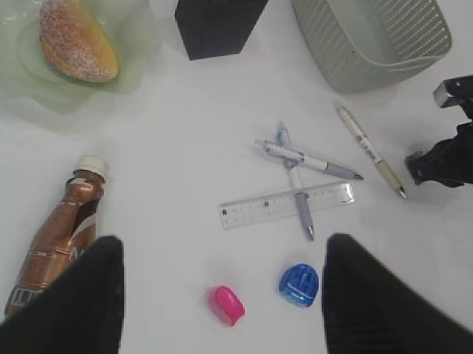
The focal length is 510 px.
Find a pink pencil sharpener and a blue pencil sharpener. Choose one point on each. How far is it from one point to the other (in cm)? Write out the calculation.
Pink pencil sharpener: at (225, 304), depth ≈ 49.6 cm
Blue pencil sharpener: at (299, 284), depth ≈ 54.2 cm
Offset in the image plane ≈ 7.9 cm
Depth offset = 54.2 - 49.6 = 4.6 cm
Straight-line distance = √(offset in the image plane² + depth offset²) = √(7.9² + 4.6²) = 9.1 cm
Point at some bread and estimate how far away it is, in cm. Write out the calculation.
Location: (76, 47)
Opposite edges: (46, 0), (98, 81)
Size in the image = √((98 - 46)² + (81 - 0)²) = 96 px
Actual size ≈ 10.4 cm
Depth = focal length · actual size / size in the image = 510 · 10.4 / 96 = 55.2 cm
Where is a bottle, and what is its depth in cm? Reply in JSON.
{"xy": [67, 232], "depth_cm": 46.6}
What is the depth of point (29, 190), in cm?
52.7
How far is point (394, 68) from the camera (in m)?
0.61
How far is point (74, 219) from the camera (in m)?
0.48
